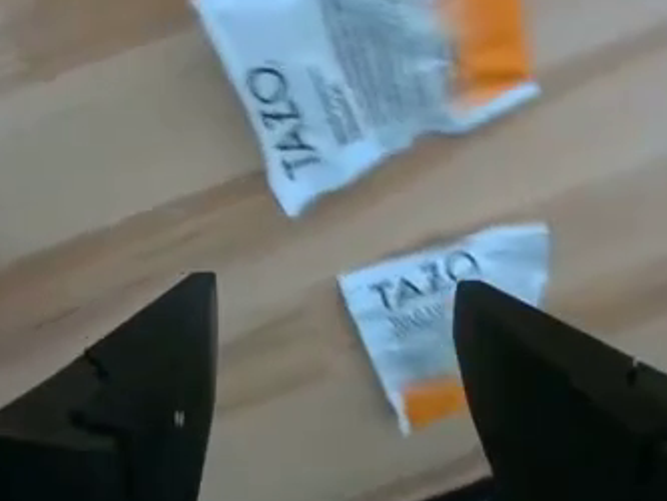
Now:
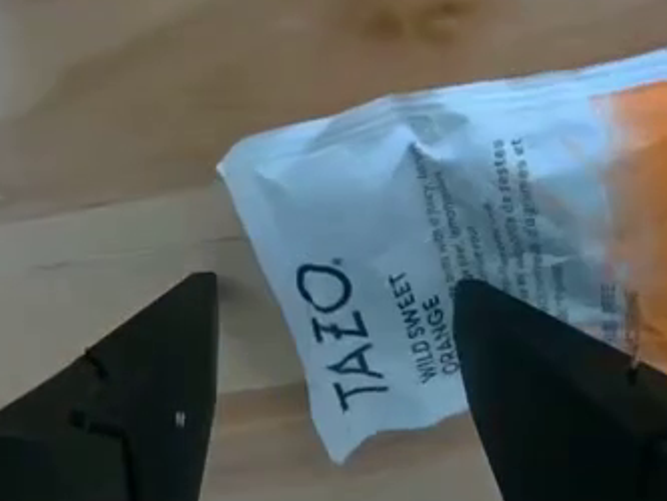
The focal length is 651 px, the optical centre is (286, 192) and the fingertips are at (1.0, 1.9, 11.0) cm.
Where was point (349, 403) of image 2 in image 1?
[294, 174]
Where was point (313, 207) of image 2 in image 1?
[254, 26]
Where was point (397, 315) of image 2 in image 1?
[316, 98]
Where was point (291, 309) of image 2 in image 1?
[248, 105]
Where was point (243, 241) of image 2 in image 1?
[209, 64]
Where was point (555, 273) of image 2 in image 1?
[409, 44]
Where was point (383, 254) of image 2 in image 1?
[301, 53]
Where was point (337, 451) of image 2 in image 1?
[291, 212]
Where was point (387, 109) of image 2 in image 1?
out of view
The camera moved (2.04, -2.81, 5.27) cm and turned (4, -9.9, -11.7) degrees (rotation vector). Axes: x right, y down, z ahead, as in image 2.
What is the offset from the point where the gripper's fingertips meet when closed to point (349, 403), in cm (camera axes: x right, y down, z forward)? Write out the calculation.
Same point in image 1: (294, 174)
Lens distortion: small
With the camera's turn undone = (294, 174) rotated by (-4, 9.9, 11.7) degrees = (406, 233)
Disparity in y = 233 - 403 = -170 px
Pixels from centre = 233 - 192 = 41 px
Depth = (focal length * move down - pixels from centre * move ahead) / disparity = (651 * (-2.81) - 41 * 5.27) / (-170) = (-1829.31 - 216.07) / (-170) = -2045.38 / (-170) = 12.0 cm
Right of the camera = (x - centre x) * depth / focal length = (349 - 286) * 12.0 / 651 = 1.2 cm
Down from the camera = (y - centre y) * depth / focal length = (403 - 192) * 12.0 / 651 = 3.9 cm
From the fingertips = (right, down, depth) - fingertips = (1.2, 3.9, 12.0) - (1.0, 1.9, 11.0) = (0.2, 2.0, 1.0) cm
Between the fingers? no
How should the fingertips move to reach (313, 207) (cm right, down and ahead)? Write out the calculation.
Same point in image 1: (254, 26)
Lens distortion: small
With the camera's turn undone = (254, 26) rotated by (-4, 9.9, 11.7) degrees = (396, 80)
Disparity in y = 80 - 207 = -127 px
Pixels from centre = 80 - 192 = -112 px
Depth = (focal length * move down - pixels from centre * move ahead) / disparity = (651 * (-2.81) - (-112) * 5.27) / (-127) = (-1829.31 - (-590.24)) / (-127) = -1239.07 / (-127) = 9.8 cm
Right of the camera = (x - centre x) * depth / focal length = (313 - 286) * 9.8 / 651 = 0.4 cm
Down from the camera = (y - centre y) * depth / focal length = (207 - 192) * 9.8 / 651 = 0.2 cm
From the fingertips = (right, down, depth) - fingertips = (0.4, 0.2, 9.8) - (1.0, 1.9, 11.0) = (-0.6, -1.7, -1.2) cm
Between the fingers? no
